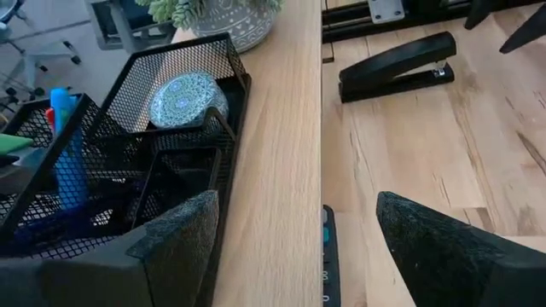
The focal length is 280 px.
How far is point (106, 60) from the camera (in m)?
2.244
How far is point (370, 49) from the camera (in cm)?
46.3
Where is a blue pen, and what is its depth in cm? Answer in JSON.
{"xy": [69, 147], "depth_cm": 14.8}
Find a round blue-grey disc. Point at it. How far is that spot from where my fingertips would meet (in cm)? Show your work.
Where the fingertips would meet: at (300, 204), depth: about 11.0 cm
Round blue-grey disc: at (186, 98), depth: about 22.1 cm
Forward = object depth - fingertip depth = 22.1 - 11.0 = 11.1 cm
Right of the fingertips: about -8.1 cm
Down from the fingertips: about -6.5 cm
Straight-line distance = sqrt(forward^2 + right^2 + down^2) = sqrt(11.1^2 + (-8.1)^2 + (-6.5)^2) = 15.2 cm
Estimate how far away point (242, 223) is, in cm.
19.6
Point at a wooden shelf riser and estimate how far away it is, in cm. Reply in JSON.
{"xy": [281, 128], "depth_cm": 23.3}
